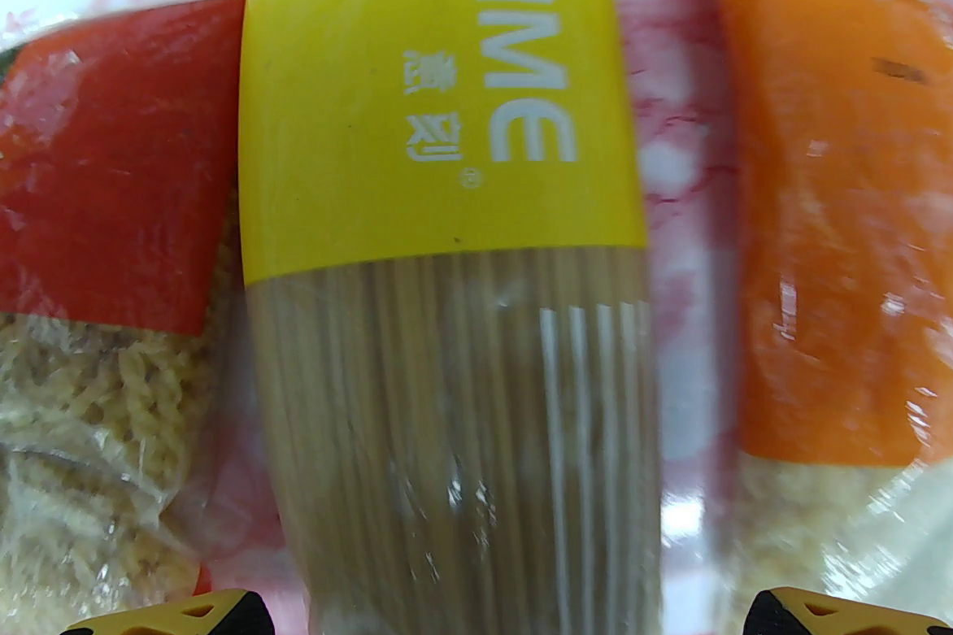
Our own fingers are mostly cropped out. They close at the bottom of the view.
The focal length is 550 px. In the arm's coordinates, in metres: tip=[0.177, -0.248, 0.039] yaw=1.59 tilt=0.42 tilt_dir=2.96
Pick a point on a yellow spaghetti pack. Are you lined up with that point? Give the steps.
Yellow spaghetti pack: pixel (446, 232)
Spot straight below the gripper: (477, 612)
Gap right in the image ≈ -0.005 m
Gap up in the image ≈ 0.065 m
Image right, in the arm's axes = (cos(yaw), sin(yaw)) = (cos(1.59), sin(1.59)) = (-0.019, 1.000)
Image up, in the arm's axes = (-sin(yaw), cos(yaw)) = (-1.000, -0.019)
Move = gap right × image right + gap up × image up = -0.005 × (-0.019, 1.000) + 0.065 × (-1.000, -0.019) = (-0.065, -0.006) m
Goal = tip + move = (0.177, -0.248) + (-0.065, -0.006) = (0.112, -0.254) m
Length of the move = √((-0.065)² + (-0.006)²) = 0.065 m
Lined up (within 0.02 m)? 0.065 ≥ 0.02, so no
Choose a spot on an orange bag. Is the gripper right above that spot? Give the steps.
Orange bag: pixel (890, 120)
Spot straight below the gripper: (477, 612)
Gap right in the image ≈ 0.086 m
Gap up in the image ≈ 0.097 m
Image right, in the arm's axes = (cos(yaw), sin(yaw)) = (cos(1.59), sin(1.59)) = (-0.019, 1.000)
Image up, in the arm's axes = (-sin(yaw), cos(yaw)) = (-1.000, -0.019)
Move = gap right × image right + gap up × image up = 0.086 × (-0.019, 1.000) + 0.097 × (-1.000, -0.019) = (-0.099, 0.084) m
Goal = tip + move = (0.177, -0.248) + (-0.099, 0.084) = (0.078, -0.164) m
Length of the move = √((-0.099)² + 0.084²) = 0.130 m
Lined up (within 0.02 m)? 0.130 ≥ 0.02, so no
